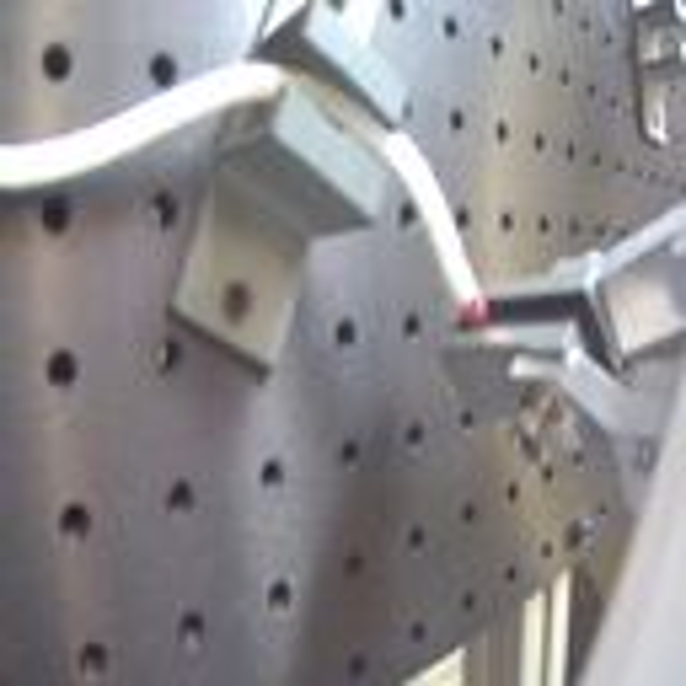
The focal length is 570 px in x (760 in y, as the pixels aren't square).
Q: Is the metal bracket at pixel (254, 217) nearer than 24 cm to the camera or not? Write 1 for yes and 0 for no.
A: 1
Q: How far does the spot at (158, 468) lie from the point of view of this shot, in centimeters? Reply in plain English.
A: The spot at (158, 468) appears at a camera distance of 12.2 cm.
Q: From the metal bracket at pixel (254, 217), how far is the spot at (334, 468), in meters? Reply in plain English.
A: The vector from the metal bracket at pixel (254, 217) to the spot at (334, 468) has a length of 0.056 m.
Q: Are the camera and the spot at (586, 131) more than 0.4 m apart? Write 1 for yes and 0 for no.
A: 0
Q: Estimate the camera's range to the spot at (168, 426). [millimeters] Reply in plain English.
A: The camera sees the spot at (168, 426) at a depth of 123 mm.
